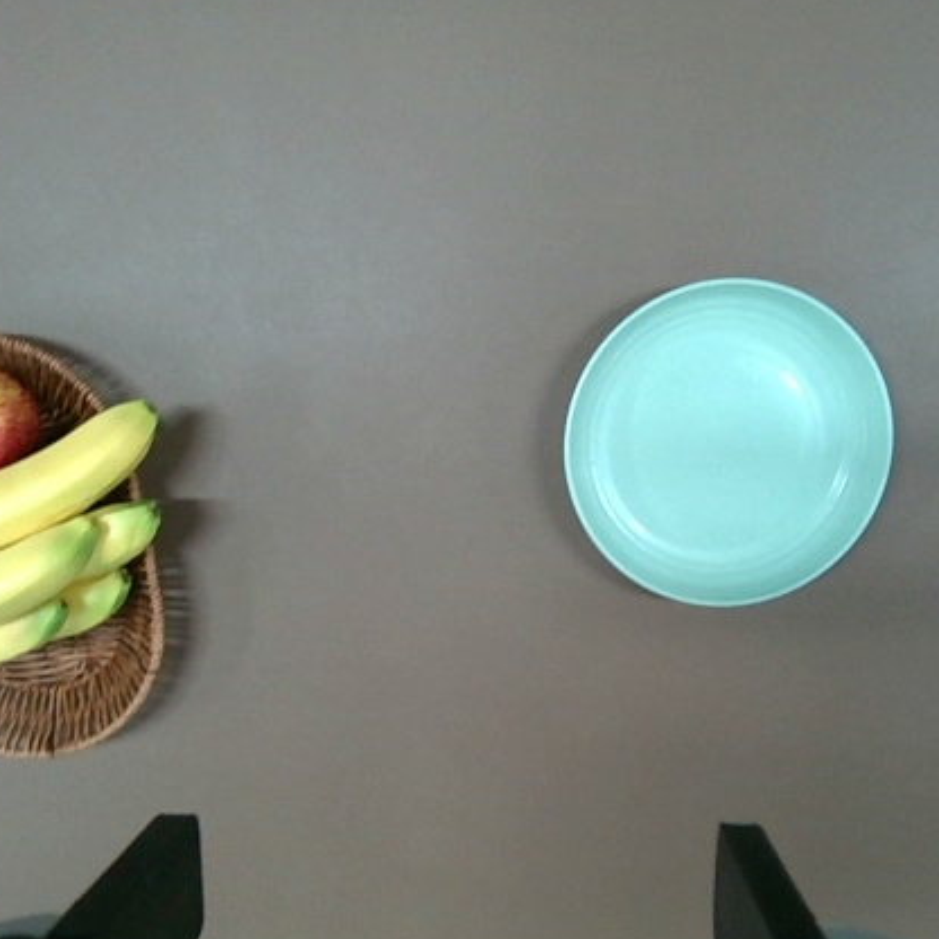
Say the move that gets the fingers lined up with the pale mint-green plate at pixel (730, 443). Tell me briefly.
That's 5.7 inches to the right and 3.5 inches up.

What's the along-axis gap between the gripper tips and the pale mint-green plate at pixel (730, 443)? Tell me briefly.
It's 15.5 inches.

